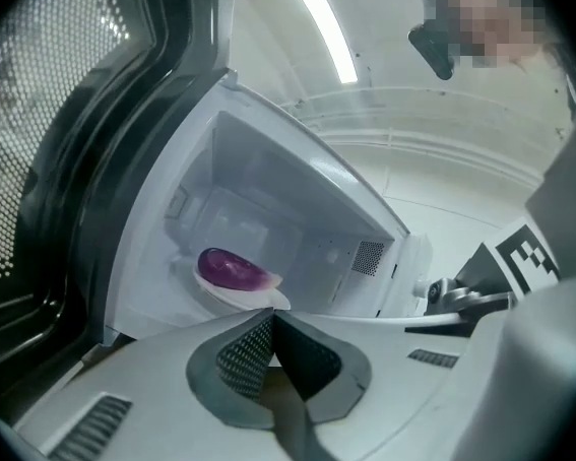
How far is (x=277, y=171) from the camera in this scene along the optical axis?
0.175 m

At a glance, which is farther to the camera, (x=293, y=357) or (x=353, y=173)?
(x=353, y=173)

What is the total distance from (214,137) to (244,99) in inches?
1.86

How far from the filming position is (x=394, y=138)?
1.636 m

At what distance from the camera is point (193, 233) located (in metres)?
0.313

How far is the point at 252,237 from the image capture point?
0.381m

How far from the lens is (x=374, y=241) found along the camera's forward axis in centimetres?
24.2

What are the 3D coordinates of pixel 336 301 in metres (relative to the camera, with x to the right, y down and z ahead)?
(0.088, 0.126, 0.255)

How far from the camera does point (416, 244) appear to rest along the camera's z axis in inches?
8.59

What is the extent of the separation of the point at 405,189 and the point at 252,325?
2506 mm

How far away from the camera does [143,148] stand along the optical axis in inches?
2.28

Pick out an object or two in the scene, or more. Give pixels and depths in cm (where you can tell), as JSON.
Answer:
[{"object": "purple eggplant", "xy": [229, 268], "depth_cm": 17.0}, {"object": "white plate", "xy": [248, 297]}]

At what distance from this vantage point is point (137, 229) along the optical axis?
0.076 metres

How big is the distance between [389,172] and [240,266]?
2.601m

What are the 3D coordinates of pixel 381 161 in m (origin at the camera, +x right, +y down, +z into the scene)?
(1.492, -1.081, 2.127)

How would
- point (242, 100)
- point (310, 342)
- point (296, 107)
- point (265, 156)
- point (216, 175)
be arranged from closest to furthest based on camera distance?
point (310, 342) → point (242, 100) → point (265, 156) → point (216, 175) → point (296, 107)

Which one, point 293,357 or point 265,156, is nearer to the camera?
point 293,357

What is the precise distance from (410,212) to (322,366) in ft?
7.577
